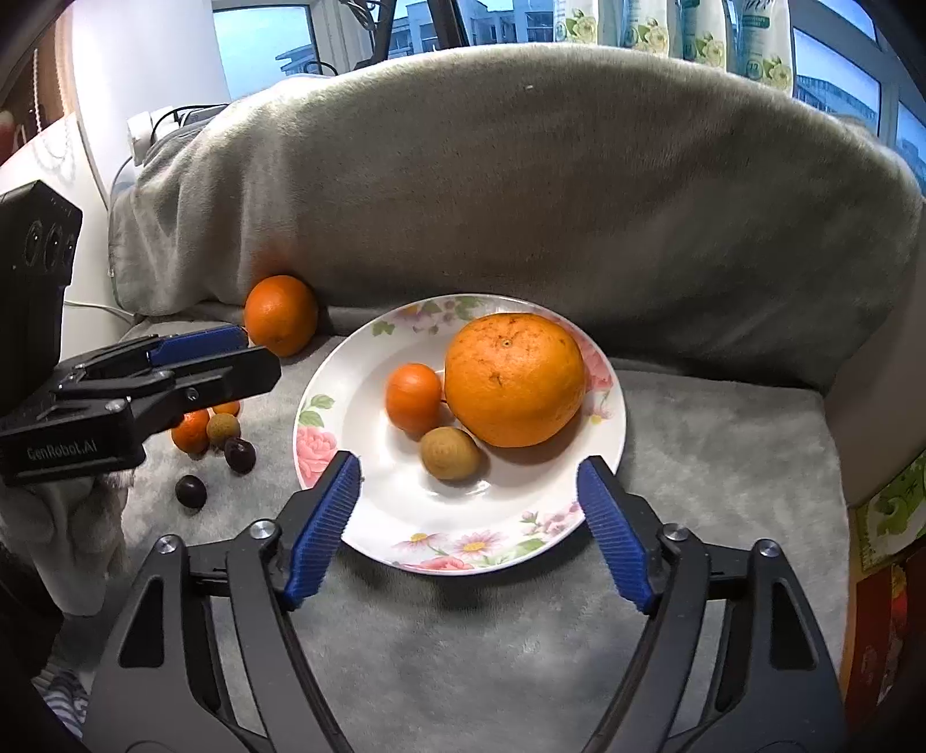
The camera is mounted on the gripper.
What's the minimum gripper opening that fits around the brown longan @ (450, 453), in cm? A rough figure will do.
3
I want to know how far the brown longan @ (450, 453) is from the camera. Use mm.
166
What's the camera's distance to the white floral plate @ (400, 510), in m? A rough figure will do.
0.16
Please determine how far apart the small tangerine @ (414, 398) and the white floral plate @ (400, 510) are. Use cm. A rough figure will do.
6
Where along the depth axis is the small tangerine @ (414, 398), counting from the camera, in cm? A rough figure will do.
19
